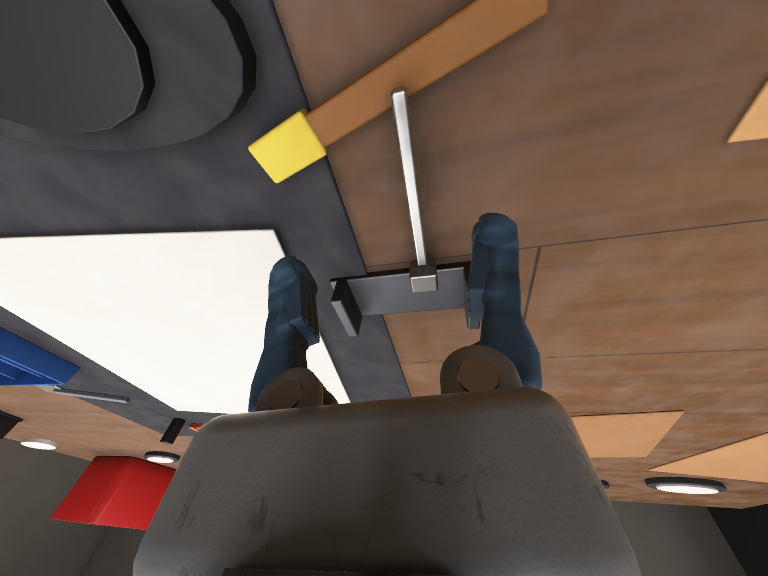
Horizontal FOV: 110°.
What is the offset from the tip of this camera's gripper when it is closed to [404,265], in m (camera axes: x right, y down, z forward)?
(0.015, -0.004, 0.101)

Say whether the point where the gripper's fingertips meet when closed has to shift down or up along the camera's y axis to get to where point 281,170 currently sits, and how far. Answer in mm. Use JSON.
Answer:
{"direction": "up", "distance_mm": 55}

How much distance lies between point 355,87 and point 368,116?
0.013 metres

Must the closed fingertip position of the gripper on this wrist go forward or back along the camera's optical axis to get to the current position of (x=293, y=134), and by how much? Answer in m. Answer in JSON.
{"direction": "forward", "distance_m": 0.023}

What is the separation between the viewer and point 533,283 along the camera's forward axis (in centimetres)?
22.5

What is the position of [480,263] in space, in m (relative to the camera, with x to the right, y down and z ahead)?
(0.033, -0.008, 0.091)

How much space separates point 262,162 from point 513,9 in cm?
13.9

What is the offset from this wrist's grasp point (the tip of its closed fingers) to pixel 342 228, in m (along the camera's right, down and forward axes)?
(-0.032, -0.029, 0.076)

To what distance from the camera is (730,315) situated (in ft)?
0.761

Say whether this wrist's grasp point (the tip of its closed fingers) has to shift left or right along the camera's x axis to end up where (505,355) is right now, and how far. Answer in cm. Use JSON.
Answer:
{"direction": "right", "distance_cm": 2.9}

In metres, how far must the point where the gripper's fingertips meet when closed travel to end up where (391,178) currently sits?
0.075

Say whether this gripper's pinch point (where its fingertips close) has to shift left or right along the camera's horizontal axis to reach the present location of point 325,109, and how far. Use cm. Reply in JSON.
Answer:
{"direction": "left", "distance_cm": 3.2}

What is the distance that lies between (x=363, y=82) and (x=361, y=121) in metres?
0.017

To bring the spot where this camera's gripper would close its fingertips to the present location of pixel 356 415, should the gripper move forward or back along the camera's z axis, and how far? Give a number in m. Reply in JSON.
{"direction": "back", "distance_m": 0.074}

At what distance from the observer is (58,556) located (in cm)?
179.6

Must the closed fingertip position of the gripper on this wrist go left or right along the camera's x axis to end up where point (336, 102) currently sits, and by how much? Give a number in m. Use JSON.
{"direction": "left", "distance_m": 0.026}

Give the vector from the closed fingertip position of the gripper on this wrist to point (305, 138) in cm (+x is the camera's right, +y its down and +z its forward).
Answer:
(-4.4, -6.7, 2.5)

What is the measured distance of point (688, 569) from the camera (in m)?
1.336

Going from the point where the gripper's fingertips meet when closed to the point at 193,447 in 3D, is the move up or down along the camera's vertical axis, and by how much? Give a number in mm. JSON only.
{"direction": "down", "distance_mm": 46}

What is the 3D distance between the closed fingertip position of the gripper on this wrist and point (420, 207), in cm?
6.1
